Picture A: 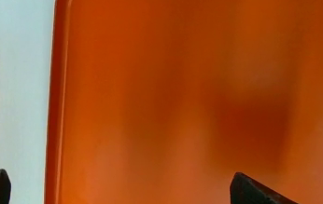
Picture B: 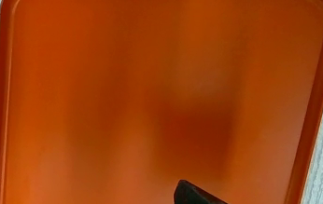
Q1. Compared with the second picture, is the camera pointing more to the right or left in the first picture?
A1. Left

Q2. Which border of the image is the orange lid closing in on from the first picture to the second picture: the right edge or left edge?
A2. Left edge

